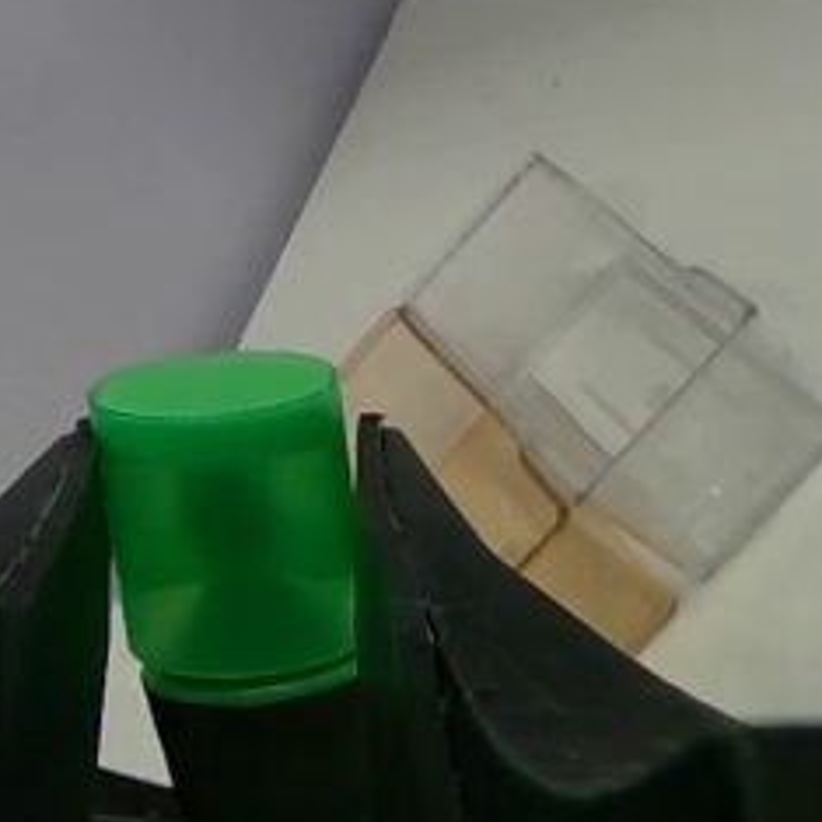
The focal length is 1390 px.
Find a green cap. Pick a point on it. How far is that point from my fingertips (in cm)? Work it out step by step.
Where the fingertips would meet: pixel (234, 473), depth ≈ 14.9 cm
Green cap: pixel (225, 477), depth ≈ 13.9 cm
Ahead = object depth - fingertip depth = 13.9 - 14.9 = -1.0 cm
Right of the fingertips ≈ -0.1 cm
Down from the fingertips ≈ -0.1 cm
Total distance = √(ahead² + right² + down²) = √((-1.0)² + (-0.1)² + (-0.1)²) = 1.0 cm
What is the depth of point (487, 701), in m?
0.078
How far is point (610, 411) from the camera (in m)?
0.519
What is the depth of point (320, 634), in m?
0.146
